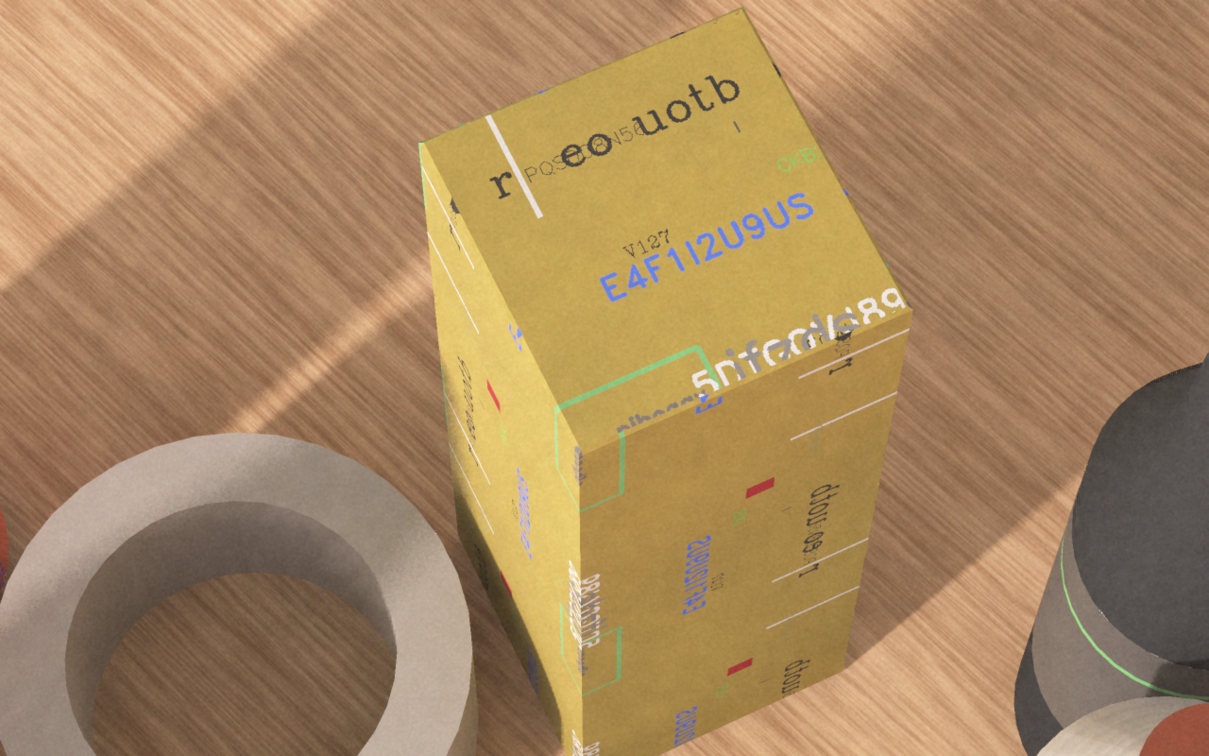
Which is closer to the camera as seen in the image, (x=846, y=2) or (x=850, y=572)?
(x=850, y=572)

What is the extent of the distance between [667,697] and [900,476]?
0.102 meters

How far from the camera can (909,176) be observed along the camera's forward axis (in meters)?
0.918

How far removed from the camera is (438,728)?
0.809 meters

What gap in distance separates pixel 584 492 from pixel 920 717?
8.26 inches

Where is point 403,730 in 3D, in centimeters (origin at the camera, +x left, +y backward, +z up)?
(4.6, -80.8, -8.0)

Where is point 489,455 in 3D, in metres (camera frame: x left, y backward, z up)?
(0.025, -0.768, -0.017)

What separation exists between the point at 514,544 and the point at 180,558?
0.105 m

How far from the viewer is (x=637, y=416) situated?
0.660m

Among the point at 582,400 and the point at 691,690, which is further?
the point at 691,690

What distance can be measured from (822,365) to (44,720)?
0.230 m

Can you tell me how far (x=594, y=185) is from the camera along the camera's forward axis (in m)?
0.679

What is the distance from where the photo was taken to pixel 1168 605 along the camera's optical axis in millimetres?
722

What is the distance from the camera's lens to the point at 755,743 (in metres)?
0.857

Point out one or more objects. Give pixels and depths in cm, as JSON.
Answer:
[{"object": "box", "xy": [661, 386], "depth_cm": 66.3}]

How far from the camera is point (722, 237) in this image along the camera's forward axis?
0.675m

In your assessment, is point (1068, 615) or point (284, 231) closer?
point (1068, 615)

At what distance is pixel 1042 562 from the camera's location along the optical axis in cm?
87.6
